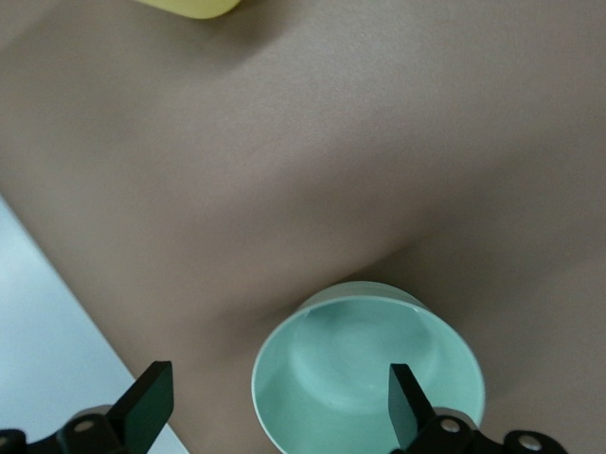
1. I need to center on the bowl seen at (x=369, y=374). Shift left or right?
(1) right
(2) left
1
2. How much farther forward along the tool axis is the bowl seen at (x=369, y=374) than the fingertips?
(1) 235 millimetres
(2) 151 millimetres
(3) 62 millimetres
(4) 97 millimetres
3
